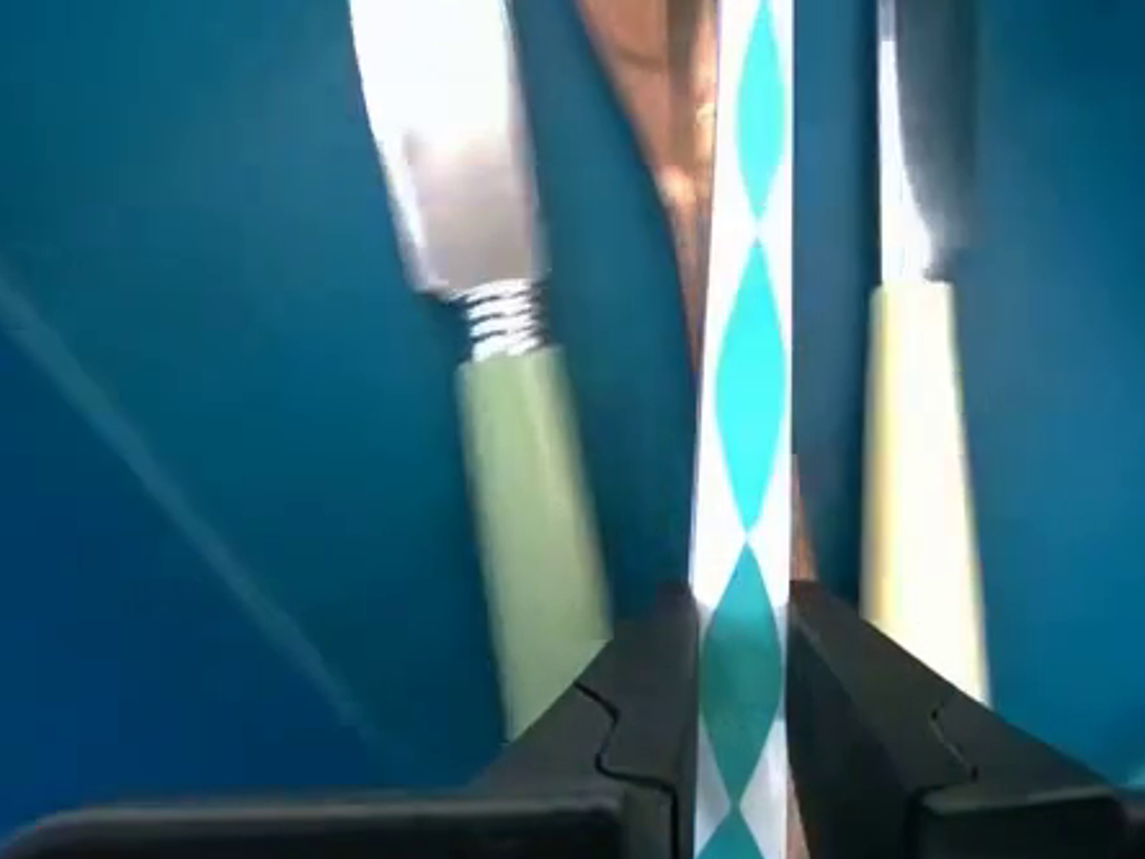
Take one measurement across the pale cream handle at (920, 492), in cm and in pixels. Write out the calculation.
Real span: about 1.5 cm
Opposite edges: (865, 497), (968, 488)
Span in pixels = sqrt((968 - 865)^2 + (497 - 488)^2) = 103 px
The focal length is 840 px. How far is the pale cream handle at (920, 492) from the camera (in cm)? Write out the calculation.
Distance from the camera = focal length * real span / span in pixels = 840 * 1.5 / 103 = 12.2 cm
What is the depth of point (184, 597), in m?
0.114
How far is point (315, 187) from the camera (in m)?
0.111
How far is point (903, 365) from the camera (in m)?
0.121
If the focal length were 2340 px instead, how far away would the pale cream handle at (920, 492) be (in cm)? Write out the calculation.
Distance from the camera = focal length * real span / span in pixels = 2340 * 1.5 / 103 = 34.1 cm
